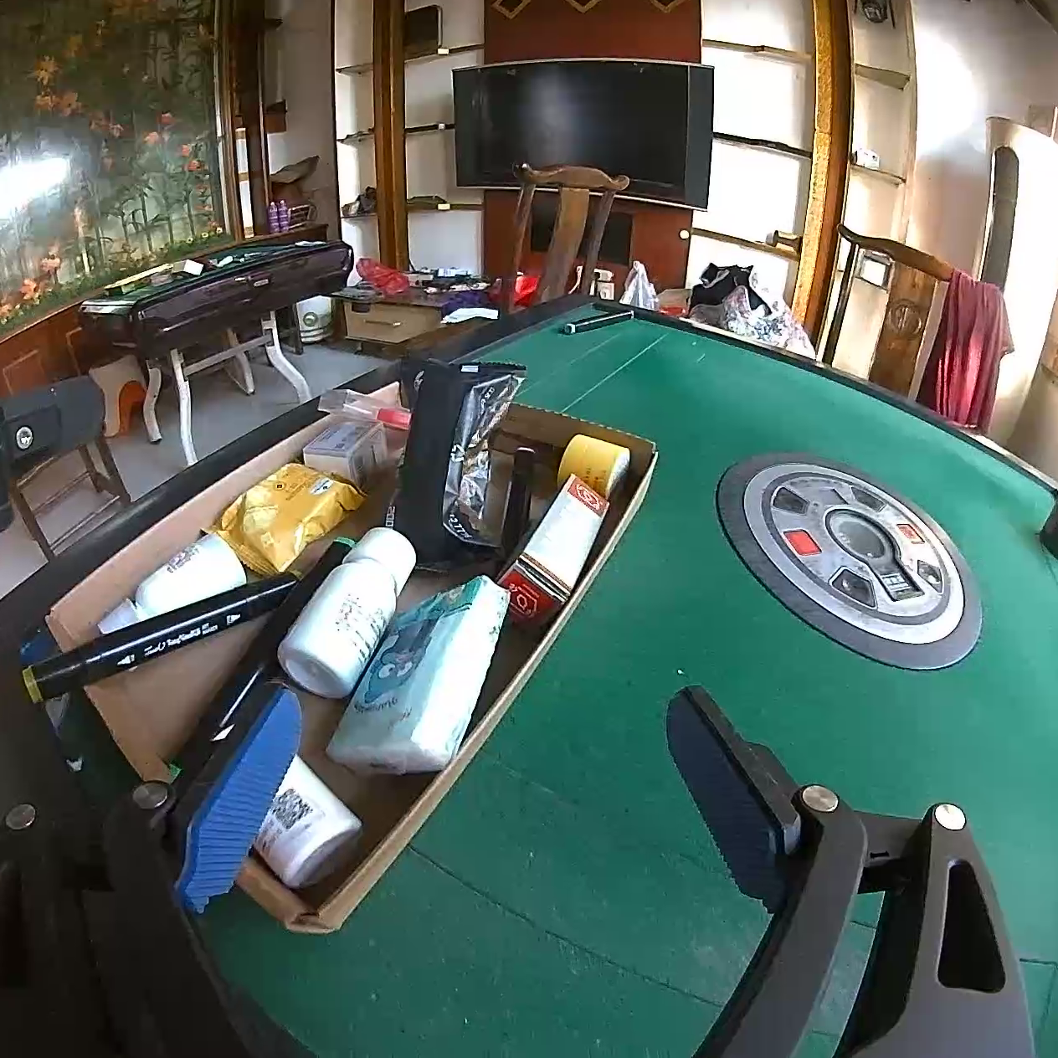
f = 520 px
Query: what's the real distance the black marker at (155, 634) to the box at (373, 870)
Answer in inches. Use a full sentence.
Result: As the crow flies, the black marker to the box is 5.1 inches.
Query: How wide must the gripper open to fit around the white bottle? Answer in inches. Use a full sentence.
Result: A gripper closing on the white bottle needs an opening of about 1.3 inches.
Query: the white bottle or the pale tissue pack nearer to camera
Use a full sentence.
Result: Of the white bottle and the pale tissue pack, the lower depth value goes to the pale tissue pack.
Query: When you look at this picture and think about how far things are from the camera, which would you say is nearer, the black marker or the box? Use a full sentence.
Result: Depth-wise, of the black marker and the box, the nearer is the box.
